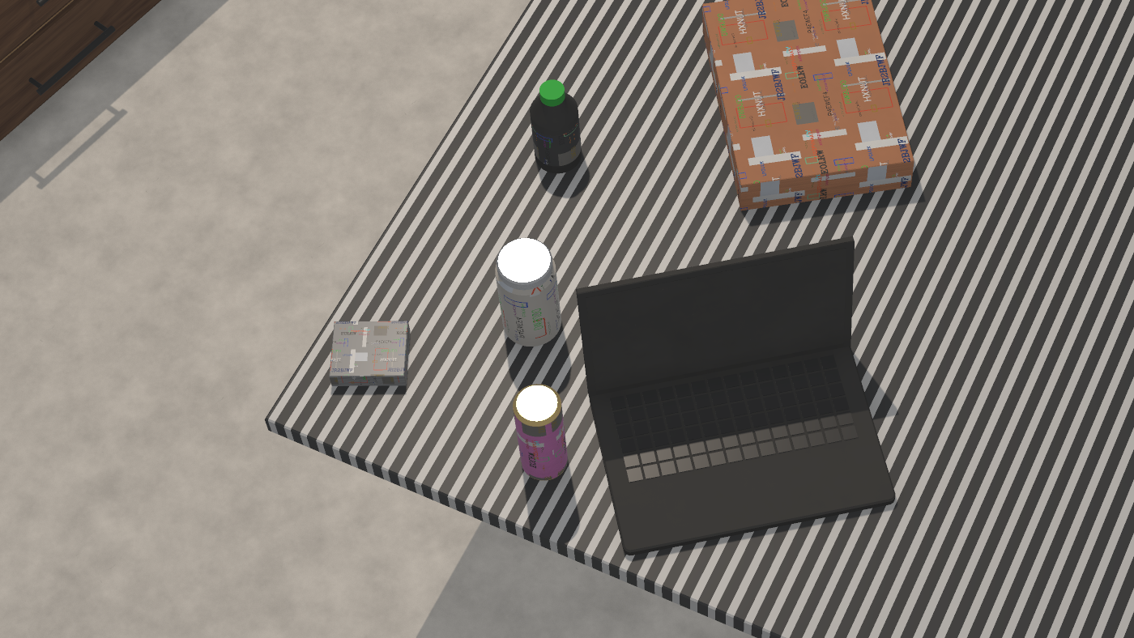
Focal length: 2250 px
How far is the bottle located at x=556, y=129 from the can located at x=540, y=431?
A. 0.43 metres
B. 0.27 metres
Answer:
A
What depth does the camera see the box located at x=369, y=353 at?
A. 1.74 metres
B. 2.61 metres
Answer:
B
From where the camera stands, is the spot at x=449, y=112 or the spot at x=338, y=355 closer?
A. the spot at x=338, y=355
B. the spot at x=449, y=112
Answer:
A
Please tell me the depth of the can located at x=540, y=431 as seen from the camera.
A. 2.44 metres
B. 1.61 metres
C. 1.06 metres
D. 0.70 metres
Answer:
A
